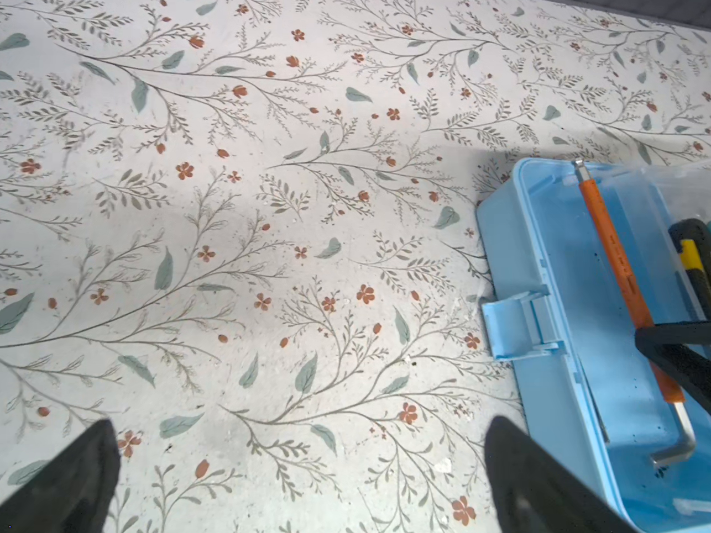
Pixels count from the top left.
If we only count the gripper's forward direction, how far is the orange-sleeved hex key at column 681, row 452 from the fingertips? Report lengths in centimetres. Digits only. 12.8
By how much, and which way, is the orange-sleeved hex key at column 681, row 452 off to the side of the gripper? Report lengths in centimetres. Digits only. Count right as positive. 31.1
